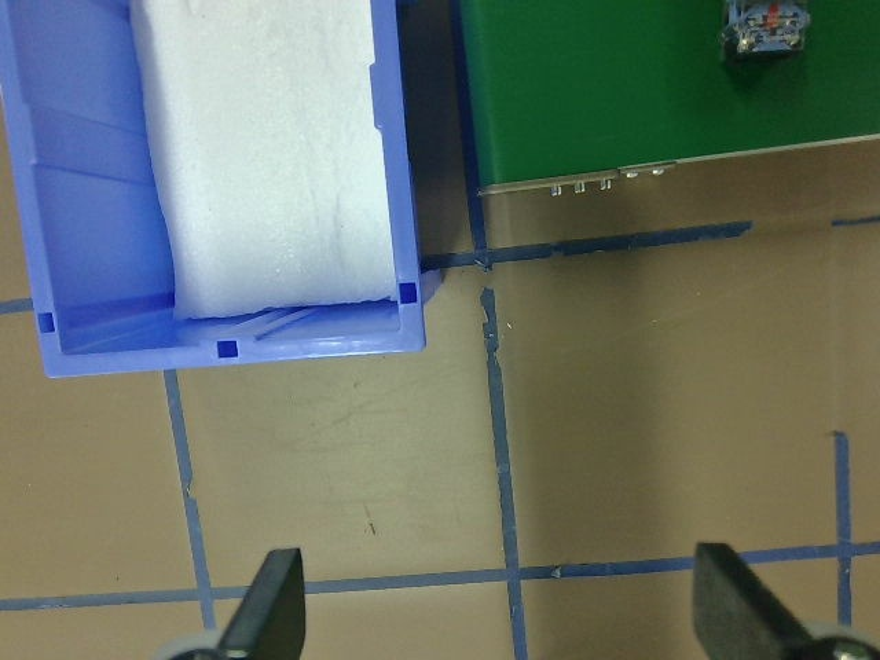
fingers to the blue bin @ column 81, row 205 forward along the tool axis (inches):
8
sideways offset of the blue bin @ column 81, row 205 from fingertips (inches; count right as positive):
-8
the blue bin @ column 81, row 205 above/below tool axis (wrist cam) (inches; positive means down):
-4
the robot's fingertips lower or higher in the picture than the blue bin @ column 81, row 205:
lower
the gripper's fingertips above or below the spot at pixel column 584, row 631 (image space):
above
